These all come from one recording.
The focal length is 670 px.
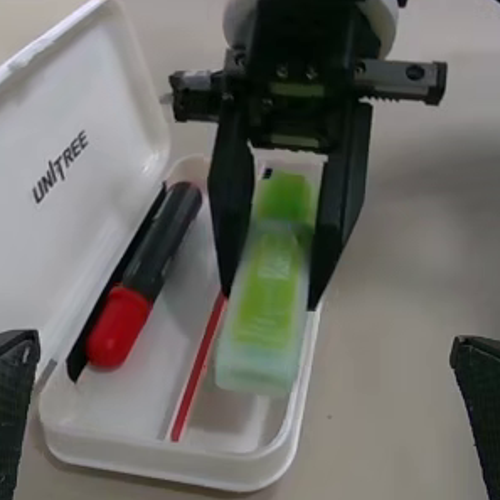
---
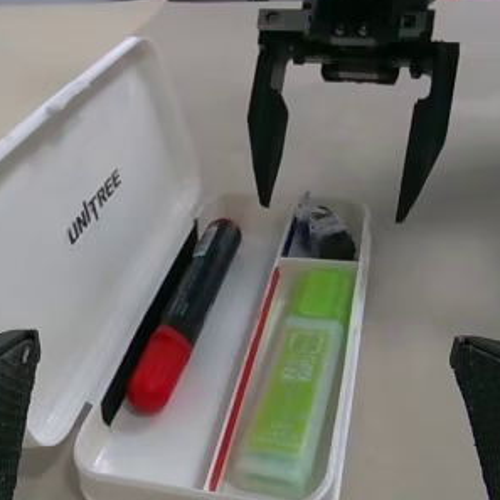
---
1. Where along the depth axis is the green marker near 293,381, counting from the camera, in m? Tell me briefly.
About 0.253 metres from the camera.
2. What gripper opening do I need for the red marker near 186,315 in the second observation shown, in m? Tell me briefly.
I'd estimate 0.017 metres.
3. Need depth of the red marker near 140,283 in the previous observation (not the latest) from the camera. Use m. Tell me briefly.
That's 0.273 metres.
